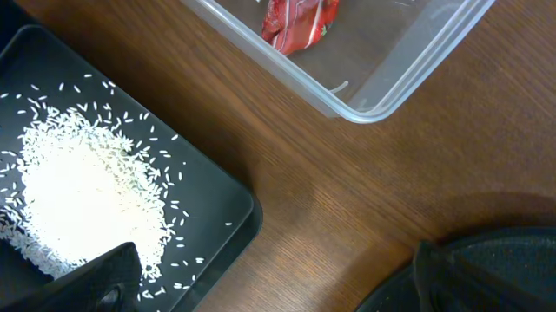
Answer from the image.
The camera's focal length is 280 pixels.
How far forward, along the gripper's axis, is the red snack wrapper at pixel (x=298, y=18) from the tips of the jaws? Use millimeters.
170

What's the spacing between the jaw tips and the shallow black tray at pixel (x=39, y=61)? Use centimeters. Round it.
27

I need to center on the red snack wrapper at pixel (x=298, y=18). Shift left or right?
right

